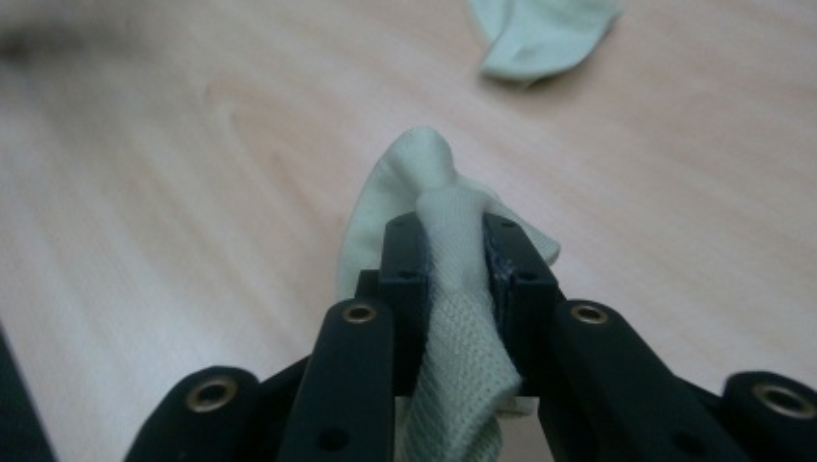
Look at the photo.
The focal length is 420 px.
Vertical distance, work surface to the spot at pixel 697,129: 0 centimeters.
